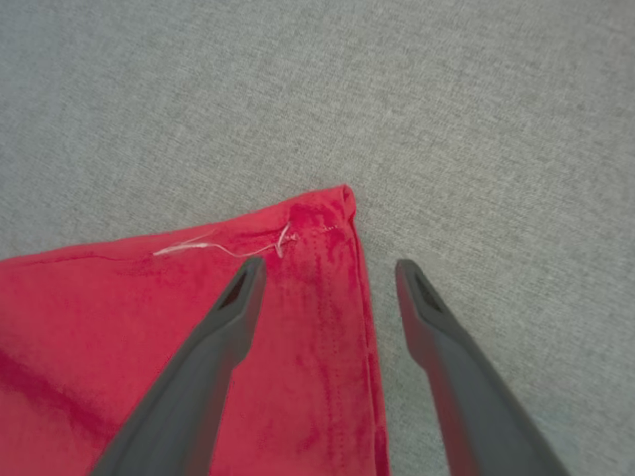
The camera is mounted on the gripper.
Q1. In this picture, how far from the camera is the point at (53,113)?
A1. Roughly 17cm

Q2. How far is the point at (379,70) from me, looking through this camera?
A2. Roughly 14cm

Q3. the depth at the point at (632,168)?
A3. Roughly 12cm

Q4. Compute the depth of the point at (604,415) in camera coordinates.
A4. Roughly 12cm

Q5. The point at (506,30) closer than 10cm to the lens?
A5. No

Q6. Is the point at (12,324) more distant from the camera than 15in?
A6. No

